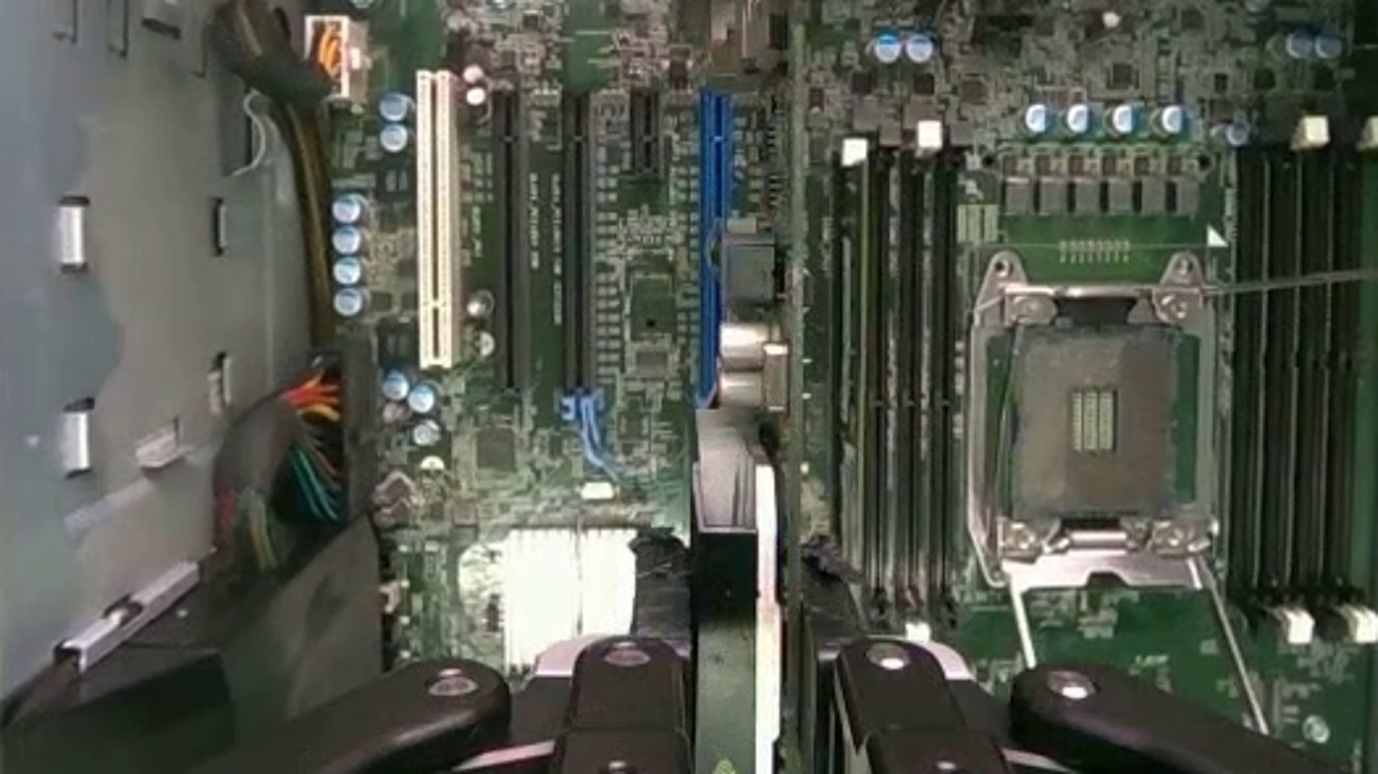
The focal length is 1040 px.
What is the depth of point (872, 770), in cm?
8.4
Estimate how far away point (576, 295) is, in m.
0.310
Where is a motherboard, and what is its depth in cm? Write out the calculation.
Location: (1040, 195)
Opposite edges: (375, 361), (1377, 321)
Size in the image = sqrt((1377 - 375)^2 + (361 - 321)^2) = 1003 px
Real size ≈ 30.7 cm
Distance from the camera = focal length * real size / size in the image = 1040 * 30.7 / 1003 = 31.8 cm
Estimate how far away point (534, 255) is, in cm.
31.1
